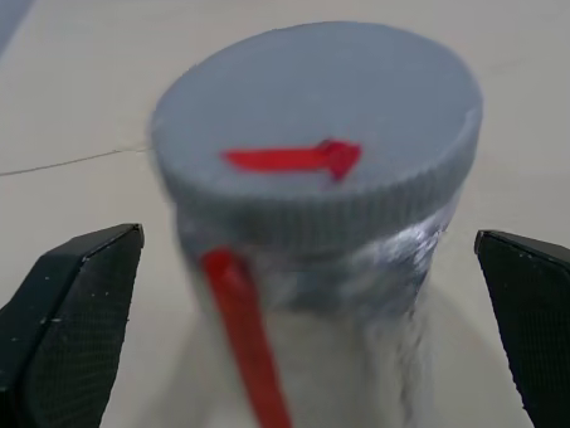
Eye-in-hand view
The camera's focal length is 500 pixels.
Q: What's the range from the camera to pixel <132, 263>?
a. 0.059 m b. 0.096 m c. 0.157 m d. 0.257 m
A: b. 0.096 m
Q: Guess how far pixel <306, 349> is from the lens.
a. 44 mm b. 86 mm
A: b. 86 mm
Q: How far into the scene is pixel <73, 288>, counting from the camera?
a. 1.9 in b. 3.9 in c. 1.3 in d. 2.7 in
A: d. 2.7 in
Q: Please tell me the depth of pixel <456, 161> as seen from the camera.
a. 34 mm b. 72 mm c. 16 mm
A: b. 72 mm
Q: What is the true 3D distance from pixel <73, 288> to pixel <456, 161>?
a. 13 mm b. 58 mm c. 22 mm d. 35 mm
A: b. 58 mm
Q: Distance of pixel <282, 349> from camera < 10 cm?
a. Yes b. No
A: a. Yes
